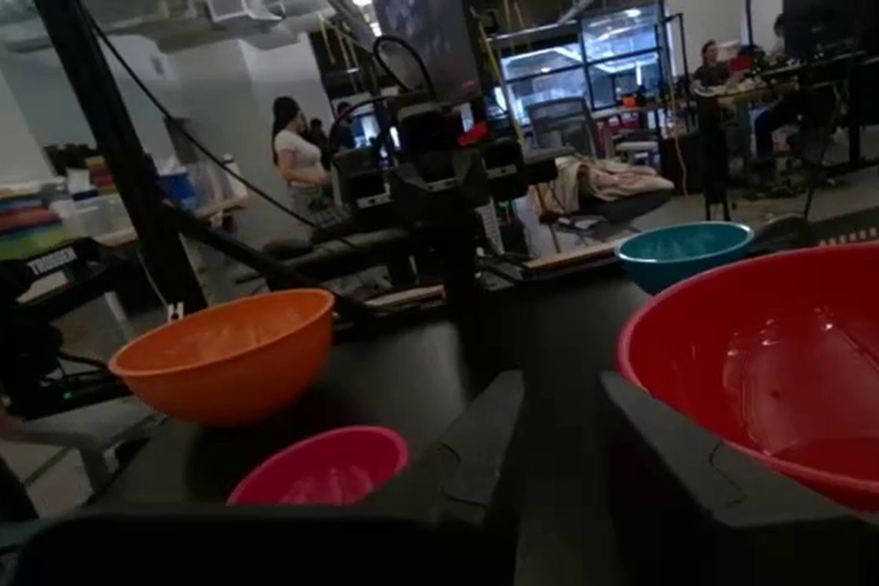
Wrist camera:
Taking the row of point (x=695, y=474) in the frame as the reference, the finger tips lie above it.
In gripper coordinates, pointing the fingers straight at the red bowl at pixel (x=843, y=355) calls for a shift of 19 cm right and 9 cm down.
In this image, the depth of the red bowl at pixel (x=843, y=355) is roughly 32 cm.
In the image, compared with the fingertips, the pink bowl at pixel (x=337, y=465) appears lower.
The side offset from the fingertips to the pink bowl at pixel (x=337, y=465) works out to 13 cm left.
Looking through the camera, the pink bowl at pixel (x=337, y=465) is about 38 cm away.
